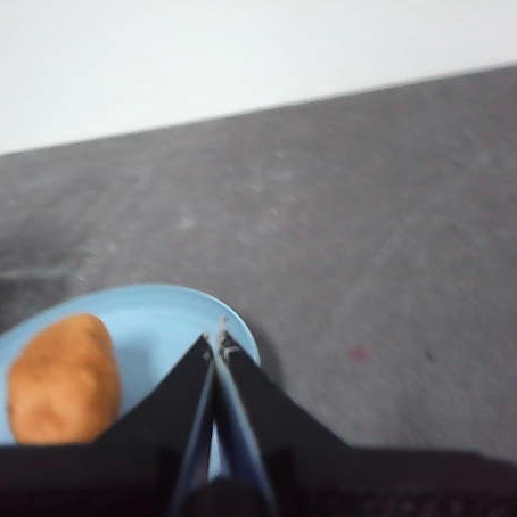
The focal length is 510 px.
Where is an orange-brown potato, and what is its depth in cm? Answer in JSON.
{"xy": [64, 388], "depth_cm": 25.4}
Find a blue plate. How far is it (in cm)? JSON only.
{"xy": [155, 322], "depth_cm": 36.4}
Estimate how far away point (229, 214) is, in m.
0.50
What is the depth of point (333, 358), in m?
0.30
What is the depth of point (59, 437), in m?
0.25
